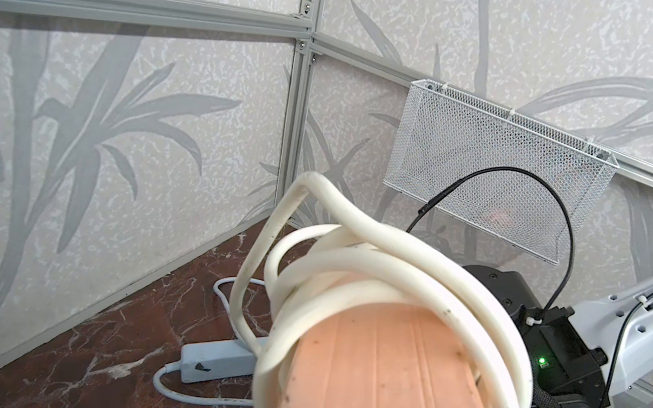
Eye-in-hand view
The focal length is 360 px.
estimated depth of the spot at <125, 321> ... 22.3 inches.
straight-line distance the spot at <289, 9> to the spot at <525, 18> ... 17.1 inches.
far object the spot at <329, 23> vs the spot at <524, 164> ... The spot at <329, 23>.
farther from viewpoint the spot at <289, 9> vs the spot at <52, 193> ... The spot at <289, 9>.
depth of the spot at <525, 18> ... 23.2 inches.
